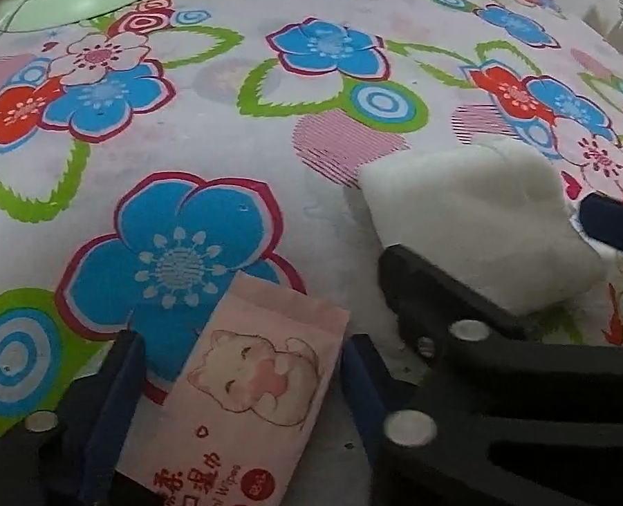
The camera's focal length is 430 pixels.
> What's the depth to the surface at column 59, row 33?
0.244 m
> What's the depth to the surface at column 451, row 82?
0.235 m
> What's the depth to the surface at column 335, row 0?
0.299 m
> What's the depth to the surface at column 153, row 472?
0.093 m
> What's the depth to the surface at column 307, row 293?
0.141 m
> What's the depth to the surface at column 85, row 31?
0.245 m
